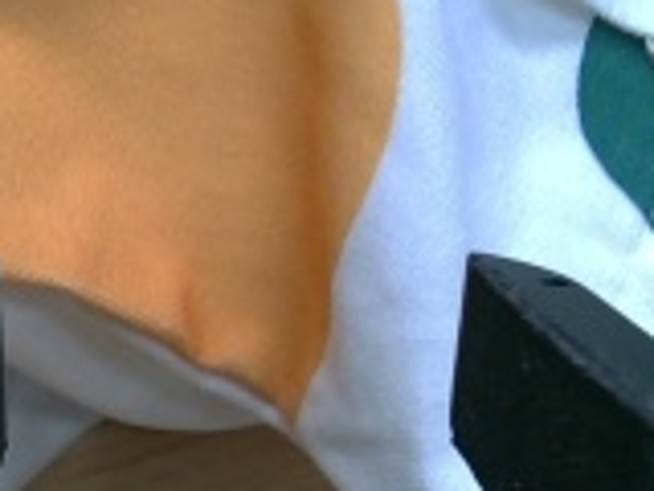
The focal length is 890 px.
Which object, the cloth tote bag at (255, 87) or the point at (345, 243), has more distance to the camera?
The cloth tote bag at (255, 87) is more distant.
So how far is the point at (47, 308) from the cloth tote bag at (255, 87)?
About 5.8cm, straight-line.
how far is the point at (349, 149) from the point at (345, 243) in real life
About 1.6cm.
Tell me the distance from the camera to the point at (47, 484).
Looks like 21.4cm.
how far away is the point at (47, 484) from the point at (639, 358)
Somewhere around 16.9cm.
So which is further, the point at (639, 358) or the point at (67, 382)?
My answer is the point at (67, 382).
